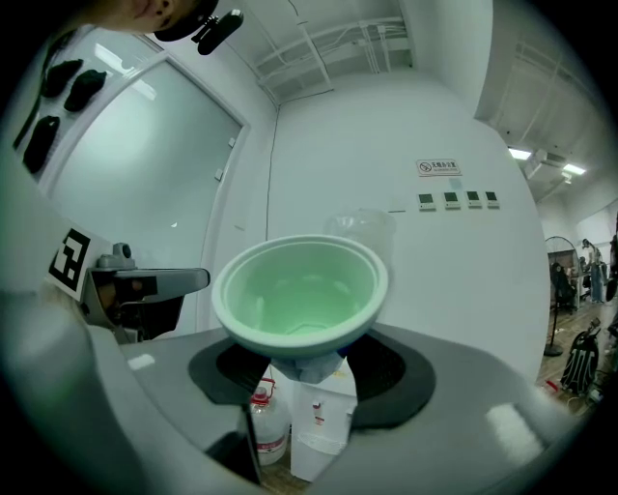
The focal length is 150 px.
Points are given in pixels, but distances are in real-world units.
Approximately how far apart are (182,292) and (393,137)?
3.948 feet

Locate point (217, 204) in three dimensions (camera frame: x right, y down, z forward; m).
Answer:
(-0.618, -0.285, 0.871)

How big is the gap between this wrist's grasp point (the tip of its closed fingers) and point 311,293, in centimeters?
1.9

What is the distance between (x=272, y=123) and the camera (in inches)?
51.70

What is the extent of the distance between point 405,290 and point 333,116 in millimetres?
1394

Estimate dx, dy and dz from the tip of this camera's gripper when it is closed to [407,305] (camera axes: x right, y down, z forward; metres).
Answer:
(0.447, 0.214, 0.453)

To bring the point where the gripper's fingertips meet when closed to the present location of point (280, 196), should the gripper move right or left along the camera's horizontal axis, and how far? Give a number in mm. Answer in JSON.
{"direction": "left", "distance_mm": 198}

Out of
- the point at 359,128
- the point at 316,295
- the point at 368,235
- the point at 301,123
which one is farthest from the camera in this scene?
the point at 301,123

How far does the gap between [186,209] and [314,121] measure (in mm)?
1241

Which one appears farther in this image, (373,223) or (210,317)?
(210,317)

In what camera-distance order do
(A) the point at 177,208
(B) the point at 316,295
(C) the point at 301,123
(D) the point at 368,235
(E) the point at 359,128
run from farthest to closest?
(C) the point at 301,123 > (E) the point at 359,128 > (A) the point at 177,208 > (D) the point at 368,235 > (B) the point at 316,295

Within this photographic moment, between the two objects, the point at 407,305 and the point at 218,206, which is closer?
the point at 407,305

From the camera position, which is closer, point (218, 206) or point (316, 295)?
point (316, 295)

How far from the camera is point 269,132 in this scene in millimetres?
1285

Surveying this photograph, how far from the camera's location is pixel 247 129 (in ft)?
3.455

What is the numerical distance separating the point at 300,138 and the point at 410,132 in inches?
33.23

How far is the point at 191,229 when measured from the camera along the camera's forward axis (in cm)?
75.0

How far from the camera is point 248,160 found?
108.4 cm

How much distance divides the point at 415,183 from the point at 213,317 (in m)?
1.440

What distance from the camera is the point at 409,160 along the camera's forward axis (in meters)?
0.680

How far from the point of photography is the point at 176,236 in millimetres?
669

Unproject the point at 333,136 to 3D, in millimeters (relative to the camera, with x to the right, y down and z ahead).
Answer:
(182, -824, 936)

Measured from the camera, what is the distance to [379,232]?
1.526ft

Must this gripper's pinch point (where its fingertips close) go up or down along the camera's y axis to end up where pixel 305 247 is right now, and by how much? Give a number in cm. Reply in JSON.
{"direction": "up", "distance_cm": 5.2}

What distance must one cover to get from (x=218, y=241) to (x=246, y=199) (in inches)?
15.95

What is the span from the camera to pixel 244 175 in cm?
105.4

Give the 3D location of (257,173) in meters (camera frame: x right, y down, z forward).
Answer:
(-0.457, -0.644, 1.165)
